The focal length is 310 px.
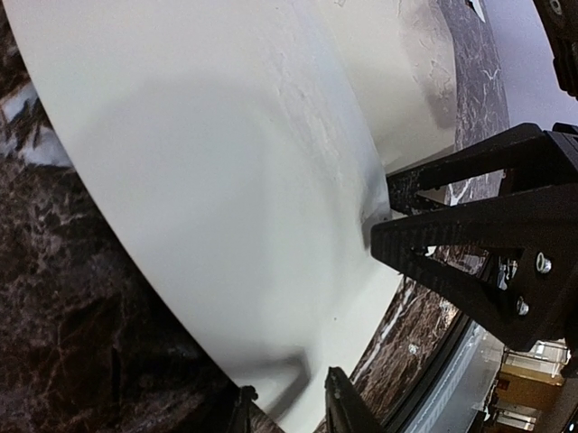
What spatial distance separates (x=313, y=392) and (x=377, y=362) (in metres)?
0.056

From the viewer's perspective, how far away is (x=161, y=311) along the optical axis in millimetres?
76

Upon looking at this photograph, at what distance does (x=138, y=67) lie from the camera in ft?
0.215

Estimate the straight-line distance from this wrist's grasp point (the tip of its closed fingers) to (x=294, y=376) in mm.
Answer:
16

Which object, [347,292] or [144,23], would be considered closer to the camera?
[144,23]

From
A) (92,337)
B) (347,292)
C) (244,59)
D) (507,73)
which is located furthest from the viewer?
(507,73)

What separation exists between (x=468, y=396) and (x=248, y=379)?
483 mm

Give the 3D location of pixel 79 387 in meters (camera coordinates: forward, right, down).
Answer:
(0.060, -0.052, 0.044)

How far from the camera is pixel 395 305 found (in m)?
0.158

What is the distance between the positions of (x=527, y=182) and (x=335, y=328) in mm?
106

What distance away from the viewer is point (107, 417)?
0.064m

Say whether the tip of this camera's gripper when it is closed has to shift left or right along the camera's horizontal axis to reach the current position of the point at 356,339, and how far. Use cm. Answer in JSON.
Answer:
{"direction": "right", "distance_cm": 3.2}

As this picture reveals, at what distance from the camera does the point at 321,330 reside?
0.372 feet

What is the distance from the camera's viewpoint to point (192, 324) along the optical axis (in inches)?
3.18

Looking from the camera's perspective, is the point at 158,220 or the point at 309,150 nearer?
the point at 158,220

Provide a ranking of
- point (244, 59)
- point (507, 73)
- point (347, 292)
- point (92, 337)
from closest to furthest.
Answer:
point (92, 337), point (244, 59), point (347, 292), point (507, 73)

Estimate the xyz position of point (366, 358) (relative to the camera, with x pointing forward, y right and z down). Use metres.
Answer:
(0.145, 0.044, 0.073)

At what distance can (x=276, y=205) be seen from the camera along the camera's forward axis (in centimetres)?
9.6

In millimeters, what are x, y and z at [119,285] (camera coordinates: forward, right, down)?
(68, -40, 17)

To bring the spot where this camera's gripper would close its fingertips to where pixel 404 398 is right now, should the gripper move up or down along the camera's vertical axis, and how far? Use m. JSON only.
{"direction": "down", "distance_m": 0.080}

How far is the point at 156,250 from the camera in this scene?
0.240ft

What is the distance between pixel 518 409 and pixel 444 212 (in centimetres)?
653.6

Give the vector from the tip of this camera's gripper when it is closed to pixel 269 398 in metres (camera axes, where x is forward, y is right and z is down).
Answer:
(0.008, -0.007, 0.012)

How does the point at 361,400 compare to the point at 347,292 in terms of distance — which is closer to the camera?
the point at 361,400

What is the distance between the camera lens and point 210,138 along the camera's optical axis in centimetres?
8.0

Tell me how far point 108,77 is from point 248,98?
0.041 m
